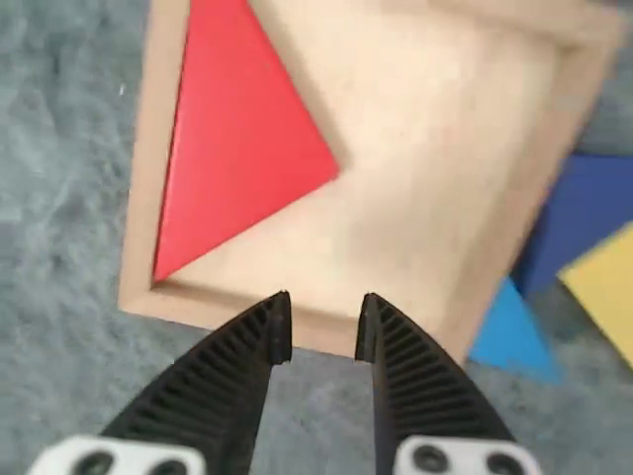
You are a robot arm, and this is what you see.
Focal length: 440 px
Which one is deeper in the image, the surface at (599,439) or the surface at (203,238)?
The surface at (599,439).

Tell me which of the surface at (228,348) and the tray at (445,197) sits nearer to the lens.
The surface at (228,348).

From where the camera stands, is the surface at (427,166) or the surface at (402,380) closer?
The surface at (402,380).

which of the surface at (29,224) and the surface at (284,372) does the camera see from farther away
The surface at (284,372).

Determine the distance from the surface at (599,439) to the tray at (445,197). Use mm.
123 millimetres.

